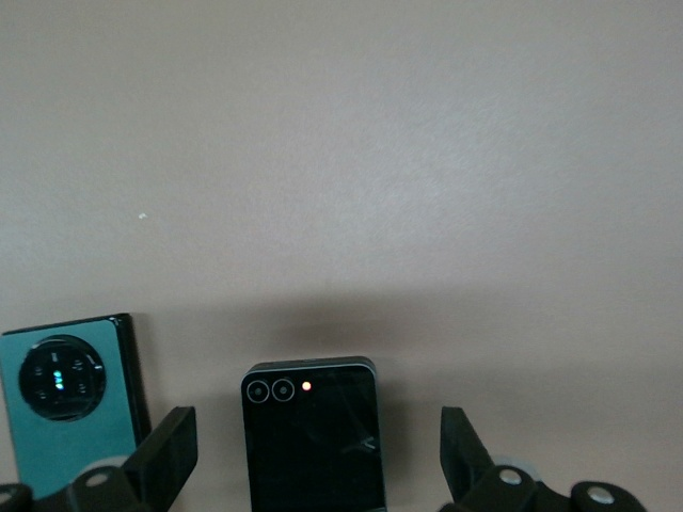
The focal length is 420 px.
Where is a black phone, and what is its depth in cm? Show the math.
Position in the image: (312, 411)
Opposite edges: (246, 442), (379, 432)
Size in the image = √((379 - 246)² + (442 - 432)²) = 133 px
True size ≈ 6.9 cm
Distance = focal length · true size / size in the image = 420 · 6.9 / 133 = 21.8 cm
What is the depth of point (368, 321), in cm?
22.8
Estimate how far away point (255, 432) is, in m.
0.214
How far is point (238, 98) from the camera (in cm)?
22.7
